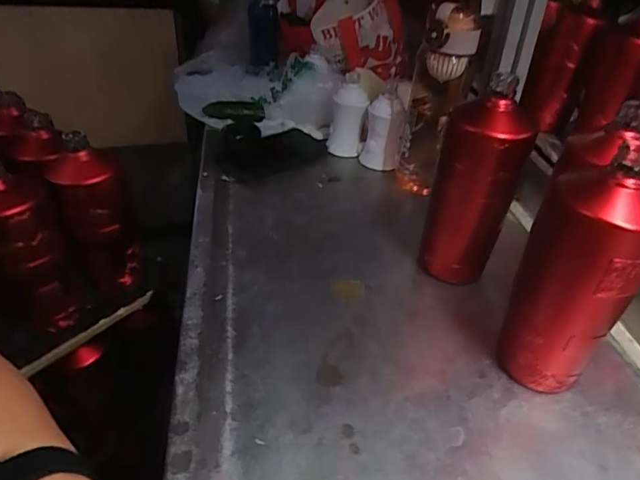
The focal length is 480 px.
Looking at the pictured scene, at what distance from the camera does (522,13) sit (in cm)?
60.6

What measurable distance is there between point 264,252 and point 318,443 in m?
0.256

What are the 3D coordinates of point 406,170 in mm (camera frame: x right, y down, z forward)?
(136, -109, 753)

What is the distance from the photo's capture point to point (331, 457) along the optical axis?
1.178ft

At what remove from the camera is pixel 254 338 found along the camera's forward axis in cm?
45.6

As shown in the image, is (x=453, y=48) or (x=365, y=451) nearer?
(x=365, y=451)

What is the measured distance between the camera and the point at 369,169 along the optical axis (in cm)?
76.9

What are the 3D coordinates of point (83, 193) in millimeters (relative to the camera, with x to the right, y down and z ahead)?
(-272, -53, 565)

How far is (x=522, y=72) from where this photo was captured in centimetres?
65.1

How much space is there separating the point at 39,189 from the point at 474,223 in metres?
0.500

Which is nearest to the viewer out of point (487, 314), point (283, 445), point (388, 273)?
point (283, 445)

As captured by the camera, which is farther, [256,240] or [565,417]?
[256,240]

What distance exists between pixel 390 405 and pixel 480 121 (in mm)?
282

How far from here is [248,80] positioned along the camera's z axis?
0.996 meters

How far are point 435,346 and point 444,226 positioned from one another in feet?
0.435

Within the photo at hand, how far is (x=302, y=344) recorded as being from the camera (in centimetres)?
45.1

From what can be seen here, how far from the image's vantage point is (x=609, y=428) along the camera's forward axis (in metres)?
0.397

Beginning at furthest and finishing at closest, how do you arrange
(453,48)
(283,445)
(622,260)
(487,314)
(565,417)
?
(453,48)
(487,314)
(565,417)
(283,445)
(622,260)

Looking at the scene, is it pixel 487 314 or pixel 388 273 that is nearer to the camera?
pixel 487 314

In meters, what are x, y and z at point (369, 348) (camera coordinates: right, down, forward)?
(0.046, 0.101, 0.447)

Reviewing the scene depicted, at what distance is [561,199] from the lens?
36.5 centimetres

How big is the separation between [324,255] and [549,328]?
0.269 m

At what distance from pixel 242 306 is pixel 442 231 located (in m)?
0.227
